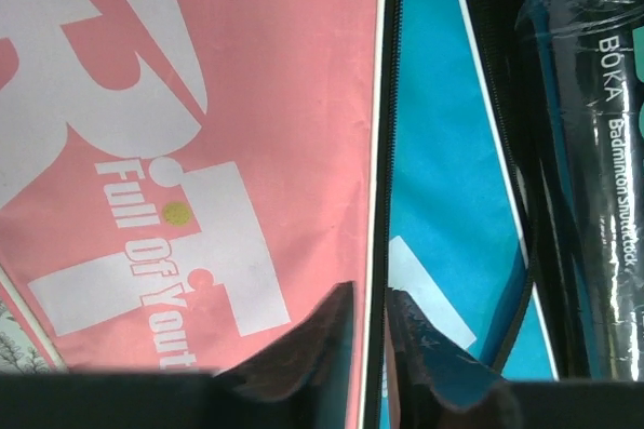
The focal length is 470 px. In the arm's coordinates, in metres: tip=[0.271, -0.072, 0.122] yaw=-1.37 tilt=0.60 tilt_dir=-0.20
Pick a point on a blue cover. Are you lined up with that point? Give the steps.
Blue cover: at (444, 171)
Where the gripper would land if it went straight down: (332, 235)
Offset right in the image ≈ 0.061 m
Offset up in the image ≈ 0.023 m
Image right, in the arm's axes = (cos(yaw), sin(yaw)) = (cos(-1.37), sin(-1.37)) = (0.199, -0.980)
Image up, in the arm's axes = (-sin(yaw), cos(yaw)) = (0.980, 0.199)
Move = offset right × image right + offset up × image up = 0.061 × (0.199, -0.980) + 0.023 × (0.980, 0.199) = (0.035, -0.055) m
Goal = tip + move = (0.271, -0.072) + (0.035, -0.055) = (0.306, -0.127) m
Distance to move = √(0.035² + (-0.055)²) = 0.065 m
Lined up (within 0.02 m)? 0.065 ≥ 0.02, so no
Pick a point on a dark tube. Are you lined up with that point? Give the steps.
Dark tube: at (618, 192)
Where the gripper would land if it went straight down: (332, 235)
Offset right in the image ≈ 0.140 m
Offset up in the image ≈ 0.015 m
Image right, in the arm's axes = (cos(yaw), sin(yaw)) = (cos(-1.37), sin(-1.37)) = (0.199, -0.980)
Image up, in the arm's axes = (-sin(yaw), cos(yaw)) = (0.980, 0.199)
Move = offset right × image right + offset up × image up = 0.140 × (0.199, -0.980) + 0.015 × (0.980, 0.199) = (0.043, -0.134) m
Goal = tip + move = (0.271, -0.072) + (0.043, -0.134) = (0.314, -0.206) m
Distance to move = √(0.043² + (-0.134)²) = 0.141 m
Lined up (within 0.02 m)? 0.141 ≥ 0.02, so no
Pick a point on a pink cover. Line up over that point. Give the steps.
Pink cover: at (185, 138)
Where the gripper would land if it went straight down: (332, 235)
Offset right in the image ≈ -0.058 m
Offset up in the image ≈ 0.044 m
Image right, in the arm's axes = (cos(yaw), sin(yaw)) = (cos(-1.37), sin(-1.37)) = (0.199, -0.980)
Image up, in the arm's axes = (-sin(yaw), cos(yaw)) = (0.980, 0.199)
Move = offset right × image right + offset up × image up = -0.058 × (0.199, -0.980) + 0.044 × (0.980, 0.199) = (0.032, 0.066) m
Goal = tip + move = (0.271, -0.072) + (0.032, 0.066) = (0.303, -0.006) m
Distance to move = √(0.032² + 0.066²) = 0.073 m
Lined up before moving (within 0.02 m)? 0.073 ≥ 0.02, so no
